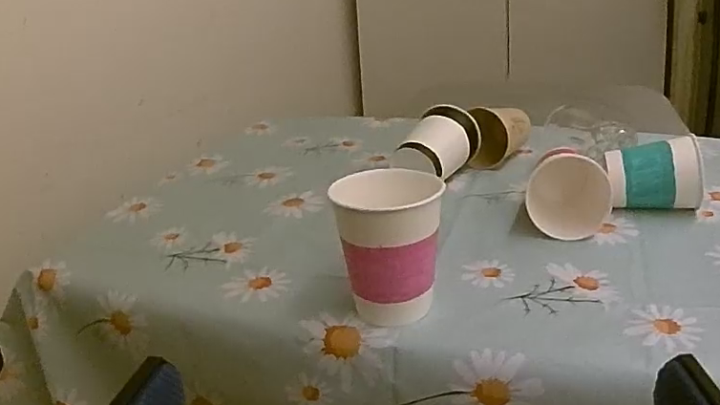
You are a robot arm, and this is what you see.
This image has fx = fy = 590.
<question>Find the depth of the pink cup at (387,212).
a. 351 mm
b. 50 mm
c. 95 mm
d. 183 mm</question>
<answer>a</answer>
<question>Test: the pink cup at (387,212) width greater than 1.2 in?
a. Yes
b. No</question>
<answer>a</answer>
